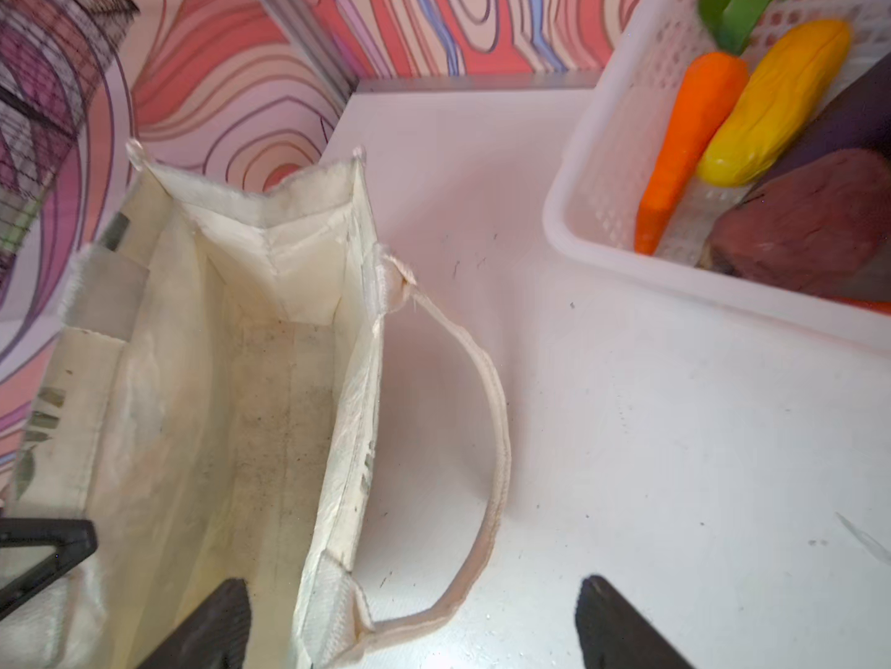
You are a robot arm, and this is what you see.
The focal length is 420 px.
Seen from the camera, does reaching the toy carrot at (x=684, y=133) from its left put the hand between the purple eggplant at (x=883, y=101) and the toy carrot at (x=684, y=133)?
Answer:
no
To bring the toy carrot at (x=684, y=133) toward the purple eggplant at (x=883, y=101), should the gripper drag it rightward in the image?
Answer:
yes
If I widen the canvas only on the side where the yellow toy vegetable at (x=774, y=101) lies relative to the gripper, do I extend the right or left edge?
Answer:
right
